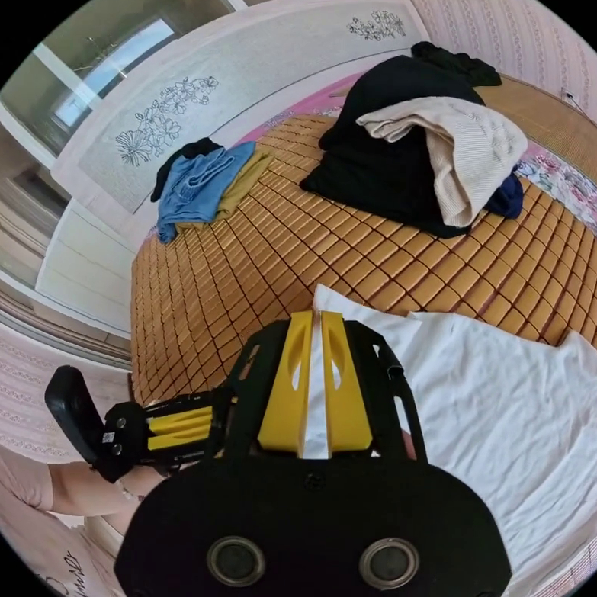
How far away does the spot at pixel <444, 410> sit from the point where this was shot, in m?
0.142 m.
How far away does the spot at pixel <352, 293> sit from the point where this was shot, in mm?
228 mm.
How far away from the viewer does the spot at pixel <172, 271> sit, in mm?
449 mm.
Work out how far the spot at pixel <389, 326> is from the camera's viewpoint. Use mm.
190 mm.
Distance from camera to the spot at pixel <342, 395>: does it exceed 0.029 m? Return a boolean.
True
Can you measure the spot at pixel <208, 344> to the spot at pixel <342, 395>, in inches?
10.9 in.
